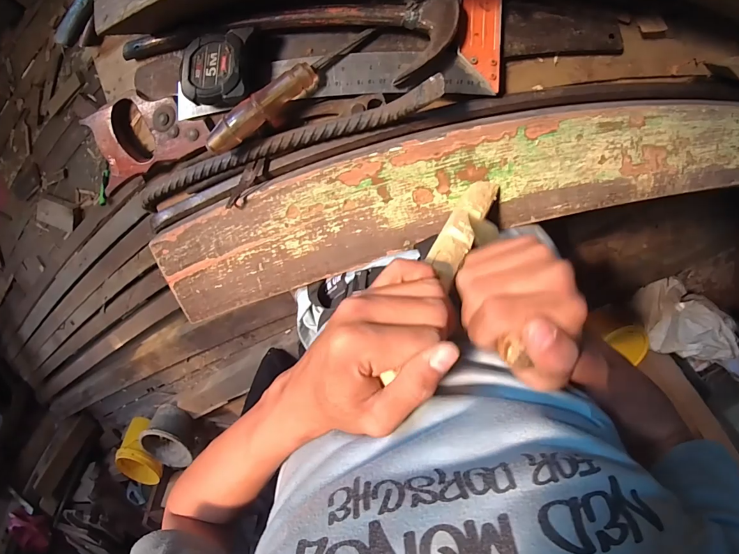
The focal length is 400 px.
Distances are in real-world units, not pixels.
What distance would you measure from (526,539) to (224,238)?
350mm

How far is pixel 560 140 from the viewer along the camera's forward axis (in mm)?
321

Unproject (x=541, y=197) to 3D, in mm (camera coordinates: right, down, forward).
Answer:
(162, -81, 350)

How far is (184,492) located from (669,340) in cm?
166.2

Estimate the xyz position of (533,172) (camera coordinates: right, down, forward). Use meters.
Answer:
(0.149, -0.102, 0.339)

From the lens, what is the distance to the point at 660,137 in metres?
0.307

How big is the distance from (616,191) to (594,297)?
1166mm

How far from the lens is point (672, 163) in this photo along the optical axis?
0.320m

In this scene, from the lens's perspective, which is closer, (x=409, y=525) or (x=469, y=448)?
(x=409, y=525)

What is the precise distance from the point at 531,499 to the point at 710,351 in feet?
5.042

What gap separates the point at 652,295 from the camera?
1.288 metres

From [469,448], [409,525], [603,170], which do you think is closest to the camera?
[409,525]

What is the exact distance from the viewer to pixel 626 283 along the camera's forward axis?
1309 mm

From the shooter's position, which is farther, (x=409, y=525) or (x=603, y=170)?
(x=603, y=170)

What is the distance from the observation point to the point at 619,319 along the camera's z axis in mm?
1331

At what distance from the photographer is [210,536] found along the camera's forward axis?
0.261 meters

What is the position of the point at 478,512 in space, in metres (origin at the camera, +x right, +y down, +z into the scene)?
(0.044, 0.104, 0.146)

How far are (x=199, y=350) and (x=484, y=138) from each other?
1578mm

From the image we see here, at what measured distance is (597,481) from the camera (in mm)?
148

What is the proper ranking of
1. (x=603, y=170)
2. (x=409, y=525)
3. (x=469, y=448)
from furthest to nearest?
1. (x=603, y=170)
2. (x=469, y=448)
3. (x=409, y=525)

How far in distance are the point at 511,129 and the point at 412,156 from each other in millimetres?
93

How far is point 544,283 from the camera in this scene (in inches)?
7.30
